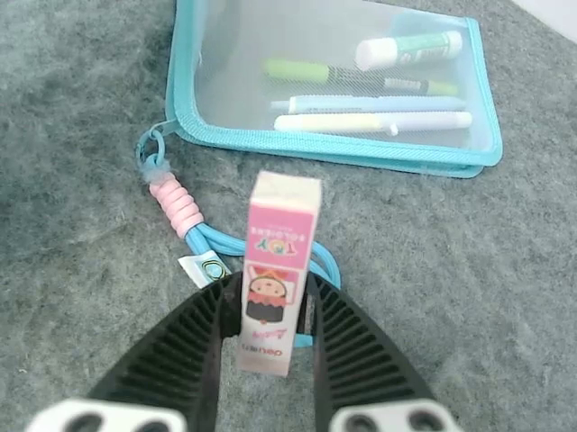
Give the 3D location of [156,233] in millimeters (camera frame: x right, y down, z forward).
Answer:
(-69, 8, 199)

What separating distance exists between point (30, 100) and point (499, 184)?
28.5cm

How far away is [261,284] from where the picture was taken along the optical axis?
0.372 feet

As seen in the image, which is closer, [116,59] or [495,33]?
[116,59]

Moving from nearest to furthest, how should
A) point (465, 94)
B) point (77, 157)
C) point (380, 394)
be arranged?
point (380, 394), point (77, 157), point (465, 94)

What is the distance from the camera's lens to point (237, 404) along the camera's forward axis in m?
0.178

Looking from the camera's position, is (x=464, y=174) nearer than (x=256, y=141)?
No

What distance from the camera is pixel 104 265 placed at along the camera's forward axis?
18.7 centimetres

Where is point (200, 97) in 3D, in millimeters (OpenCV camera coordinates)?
(-57, -70, 238)

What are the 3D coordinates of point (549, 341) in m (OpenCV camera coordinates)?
(0.145, 0.072, 0.234)

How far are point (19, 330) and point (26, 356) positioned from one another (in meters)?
0.011

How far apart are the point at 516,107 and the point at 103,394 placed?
1.105 feet

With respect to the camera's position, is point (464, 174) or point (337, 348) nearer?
point (337, 348)

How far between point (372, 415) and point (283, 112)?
0.667ft

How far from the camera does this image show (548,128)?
0.316 metres

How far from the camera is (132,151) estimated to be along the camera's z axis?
0.697ft

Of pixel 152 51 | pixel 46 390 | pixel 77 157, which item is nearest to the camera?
pixel 46 390

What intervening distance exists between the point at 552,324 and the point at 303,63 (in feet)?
0.734

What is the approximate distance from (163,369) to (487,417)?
0.608 ft

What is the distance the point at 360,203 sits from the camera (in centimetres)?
23.8

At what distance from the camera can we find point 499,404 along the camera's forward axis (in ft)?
0.690

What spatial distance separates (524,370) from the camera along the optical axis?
0.222m

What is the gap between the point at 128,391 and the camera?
80mm
